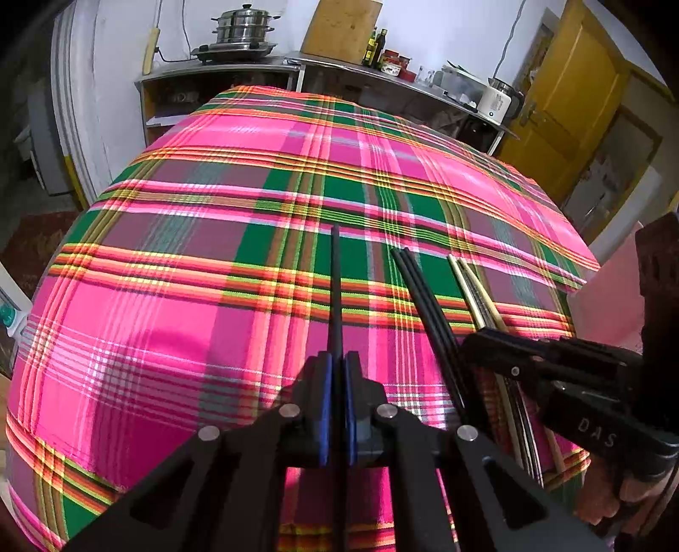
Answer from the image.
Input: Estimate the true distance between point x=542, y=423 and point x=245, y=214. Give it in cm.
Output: Estimated: 26.1 cm.
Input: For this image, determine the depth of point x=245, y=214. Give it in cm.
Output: The camera is 16.9 cm from point x=245, y=214.
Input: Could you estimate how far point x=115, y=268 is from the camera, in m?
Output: That's 0.120 m.
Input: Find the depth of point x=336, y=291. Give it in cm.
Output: Depth: 15.0 cm.
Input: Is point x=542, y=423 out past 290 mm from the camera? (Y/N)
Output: N
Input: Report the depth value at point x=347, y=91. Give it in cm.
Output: Its depth is about 107.6 cm.
